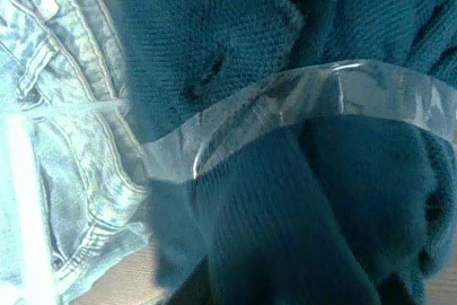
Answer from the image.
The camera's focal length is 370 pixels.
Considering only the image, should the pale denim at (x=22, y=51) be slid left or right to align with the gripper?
right
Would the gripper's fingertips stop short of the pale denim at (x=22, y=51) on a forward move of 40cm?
no
